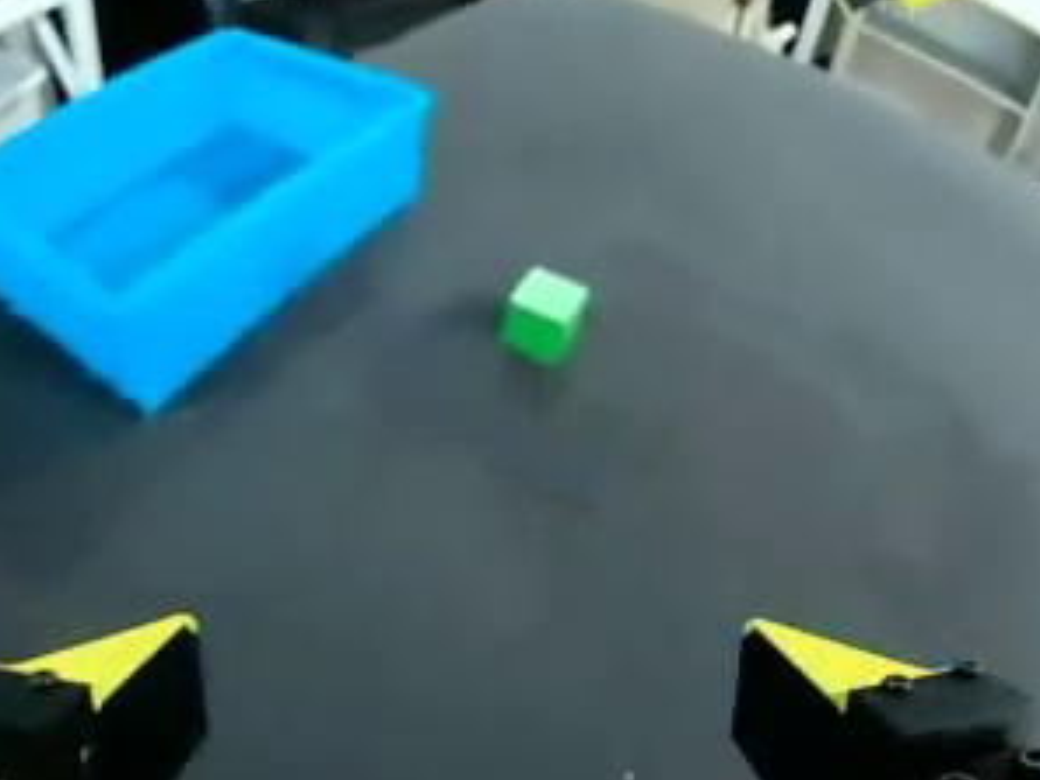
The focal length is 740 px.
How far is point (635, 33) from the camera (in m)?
0.71
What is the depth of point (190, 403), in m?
0.32
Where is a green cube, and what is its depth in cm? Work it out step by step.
Pixel: (544, 313)
Edges: (526, 357), (560, 273)
Apparent span = √((560 - 526)² + (357 - 273)²) = 91 px
True span ≈ 4.4 cm
Distance from the camera = focal length · true span / apparent span = 740 · 4.4 / 91 = 35.8 cm
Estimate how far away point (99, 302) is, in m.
0.26
